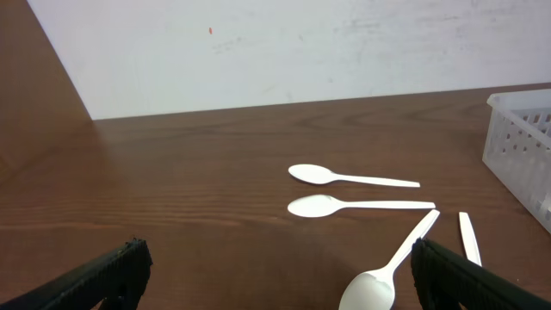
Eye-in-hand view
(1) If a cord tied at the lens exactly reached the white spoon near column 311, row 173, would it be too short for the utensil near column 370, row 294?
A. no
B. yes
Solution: A.
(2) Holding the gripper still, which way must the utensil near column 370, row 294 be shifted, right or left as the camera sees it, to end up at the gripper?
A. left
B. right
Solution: A.
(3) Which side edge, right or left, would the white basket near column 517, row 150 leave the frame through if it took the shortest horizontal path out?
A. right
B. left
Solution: A.
